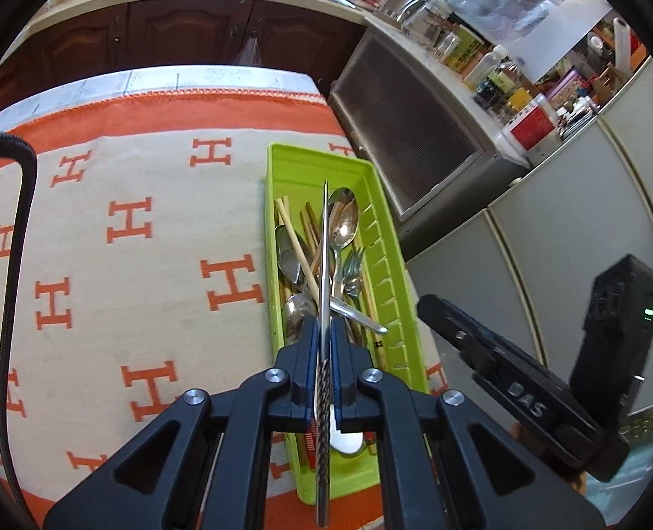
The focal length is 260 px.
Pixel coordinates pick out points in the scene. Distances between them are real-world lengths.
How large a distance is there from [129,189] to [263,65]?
75.2 centimetres

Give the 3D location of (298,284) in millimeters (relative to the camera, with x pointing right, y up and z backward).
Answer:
(-23, -16, -219)

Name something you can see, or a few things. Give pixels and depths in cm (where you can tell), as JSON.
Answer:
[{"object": "fork", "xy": [353, 266], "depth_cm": 24.7}, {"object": "green tray", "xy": [316, 163], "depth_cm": 26.0}, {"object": "thin metal chopstick", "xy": [324, 257]}]

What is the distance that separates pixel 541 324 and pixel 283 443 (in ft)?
1.68

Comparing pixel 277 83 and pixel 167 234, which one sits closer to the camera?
pixel 167 234

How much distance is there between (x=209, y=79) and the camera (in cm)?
30.4

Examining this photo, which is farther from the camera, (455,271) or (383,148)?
(383,148)

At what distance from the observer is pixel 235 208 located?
23.8 centimetres

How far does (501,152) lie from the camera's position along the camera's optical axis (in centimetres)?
39.7

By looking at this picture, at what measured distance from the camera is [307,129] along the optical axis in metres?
0.33

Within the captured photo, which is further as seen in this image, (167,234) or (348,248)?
(348,248)

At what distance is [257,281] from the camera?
220 millimetres

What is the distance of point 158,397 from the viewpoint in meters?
0.15

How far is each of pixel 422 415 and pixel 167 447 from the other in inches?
2.89

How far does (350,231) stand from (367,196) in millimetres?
49

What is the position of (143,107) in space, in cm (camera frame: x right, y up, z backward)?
(-24.1, 20.2, -23.4)

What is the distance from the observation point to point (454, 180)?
0.52 m

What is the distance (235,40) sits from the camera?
0.54 meters
